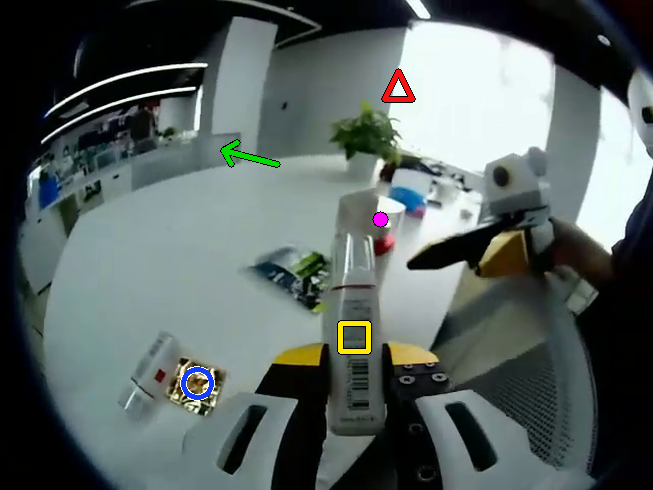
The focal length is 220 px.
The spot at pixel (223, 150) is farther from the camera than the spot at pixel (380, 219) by 1.31 meters.
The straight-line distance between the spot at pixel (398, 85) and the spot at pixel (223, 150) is 1.92 meters.
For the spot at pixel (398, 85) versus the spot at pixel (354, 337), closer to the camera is the spot at pixel (354, 337).
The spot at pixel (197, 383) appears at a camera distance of 0.16 meters.
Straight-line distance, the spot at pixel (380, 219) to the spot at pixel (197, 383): 0.27 meters.
